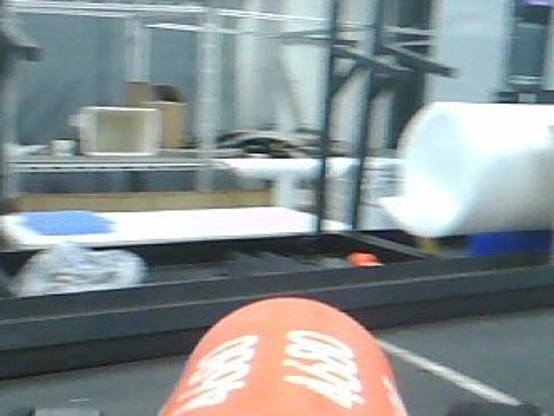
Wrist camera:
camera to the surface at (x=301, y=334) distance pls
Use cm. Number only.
14.3
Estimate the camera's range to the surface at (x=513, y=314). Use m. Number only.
1.530
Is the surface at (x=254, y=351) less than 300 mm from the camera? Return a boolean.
True
